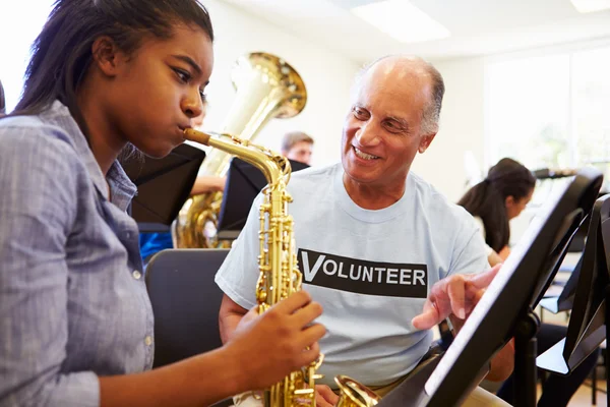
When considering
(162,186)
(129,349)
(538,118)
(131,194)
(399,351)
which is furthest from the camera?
(538,118)

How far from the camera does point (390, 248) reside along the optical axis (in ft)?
4.91

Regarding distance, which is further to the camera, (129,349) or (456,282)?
(456,282)

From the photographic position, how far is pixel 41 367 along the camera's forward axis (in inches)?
27.1

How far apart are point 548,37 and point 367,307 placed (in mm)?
6298

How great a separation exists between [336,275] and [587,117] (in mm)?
6317

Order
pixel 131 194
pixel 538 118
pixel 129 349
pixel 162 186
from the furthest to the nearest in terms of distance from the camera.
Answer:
pixel 538 118
pixel 162 186
pixel 131 194
pixel 129 349

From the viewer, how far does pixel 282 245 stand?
4.02 feet

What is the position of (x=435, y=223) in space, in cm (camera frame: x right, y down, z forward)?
(35, 5, 155)

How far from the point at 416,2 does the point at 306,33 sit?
1.51 metres

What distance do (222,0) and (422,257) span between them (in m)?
4.65

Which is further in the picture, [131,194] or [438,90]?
[438,90]

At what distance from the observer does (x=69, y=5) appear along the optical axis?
94 centimetres

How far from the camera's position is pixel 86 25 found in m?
0.91

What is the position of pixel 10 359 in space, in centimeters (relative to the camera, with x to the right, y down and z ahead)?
(-34, 18, 67)

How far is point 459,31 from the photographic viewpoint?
6410 mm

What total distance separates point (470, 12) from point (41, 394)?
5907 millimetres

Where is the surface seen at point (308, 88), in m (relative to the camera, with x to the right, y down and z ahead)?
(0.04, -1.39, 6.93)

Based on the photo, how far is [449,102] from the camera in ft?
25.0

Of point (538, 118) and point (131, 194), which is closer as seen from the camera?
point (131, 194)

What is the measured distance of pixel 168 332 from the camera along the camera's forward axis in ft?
5.12

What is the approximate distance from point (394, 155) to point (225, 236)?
4.07 ft

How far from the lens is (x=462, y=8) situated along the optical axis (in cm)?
569
